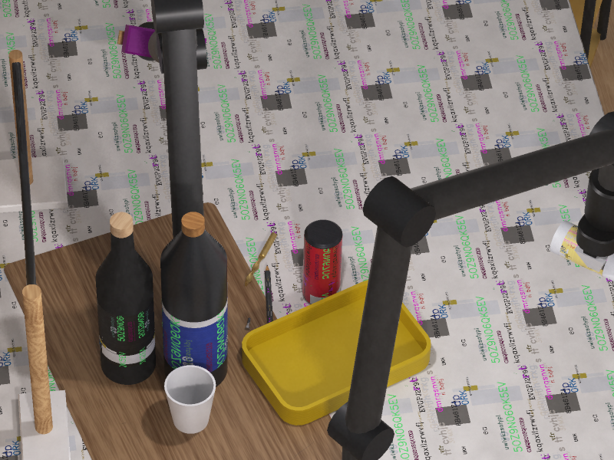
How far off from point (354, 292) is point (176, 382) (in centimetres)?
30.6

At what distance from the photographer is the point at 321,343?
12.327 ft

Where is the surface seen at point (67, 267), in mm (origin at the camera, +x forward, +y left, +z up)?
(3842, 341, -54)

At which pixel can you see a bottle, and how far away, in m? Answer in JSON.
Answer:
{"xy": [125, 308], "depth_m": 3.582}

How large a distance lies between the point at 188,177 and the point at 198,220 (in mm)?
104

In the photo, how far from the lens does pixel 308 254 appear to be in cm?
373.0

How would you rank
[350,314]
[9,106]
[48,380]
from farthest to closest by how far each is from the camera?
[9,106] → [350,314] → [48,380]

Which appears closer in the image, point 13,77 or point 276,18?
point 13,77

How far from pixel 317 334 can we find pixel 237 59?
21.67 inches

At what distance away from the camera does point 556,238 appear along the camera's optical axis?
144.50 inches

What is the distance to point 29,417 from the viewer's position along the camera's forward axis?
3.65m

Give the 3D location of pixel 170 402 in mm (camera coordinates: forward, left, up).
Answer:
(3612, 183, -231)

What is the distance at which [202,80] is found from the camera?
4088mm

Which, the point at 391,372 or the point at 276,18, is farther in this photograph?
the point at 276,18

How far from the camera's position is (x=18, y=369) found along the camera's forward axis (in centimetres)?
372.2

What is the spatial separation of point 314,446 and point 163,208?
0.48m

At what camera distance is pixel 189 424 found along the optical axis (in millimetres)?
3634

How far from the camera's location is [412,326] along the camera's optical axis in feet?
12.32
